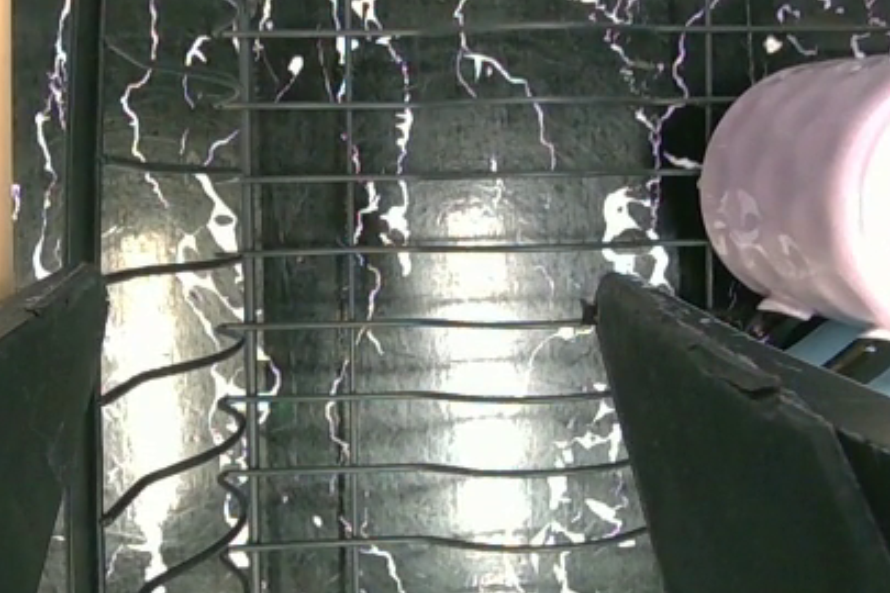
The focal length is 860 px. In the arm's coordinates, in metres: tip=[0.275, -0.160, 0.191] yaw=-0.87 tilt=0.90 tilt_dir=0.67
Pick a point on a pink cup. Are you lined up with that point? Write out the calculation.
Pink cup: at (880, 194)
Going straight down, the gripper lands at: (337, 242)
Gap right in the picture ≈ 0.142 m
Gap up in the picture ≈ 0.018 m
Picture right, in the arm's axes = (cos(yaw), sin(yaw)) = (cos(-0.87), sin(-0.87)) = (0.645, -0.764)
Picture up, in the arm's axes = (-sin(yaw), cos(yaw)) = (0.764, 0.645)
Move = gap right × picture right + gap up × picture up = 0.142 × (0.645, -0.764) + 0.018 × (0.764, 0.645) = (0.105, -0.097) m
Goal = tip + move = (0.275, -0.160) + (0.105, -0.097) = (0.380, -0.257) m
Distance to move = √(0.105² + (-0.097)²) = 0.143 m
Lined up (within 0.02 m)? 0.143 ≥ 0.02, so no
